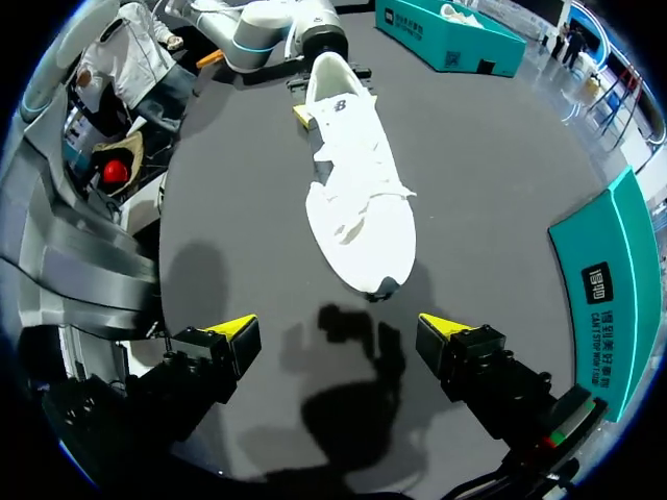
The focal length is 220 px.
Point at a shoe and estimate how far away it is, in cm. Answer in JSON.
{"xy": [357, 207], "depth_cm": 19.6}
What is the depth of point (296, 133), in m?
0.32
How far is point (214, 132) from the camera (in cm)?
35.7
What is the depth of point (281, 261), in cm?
26.0
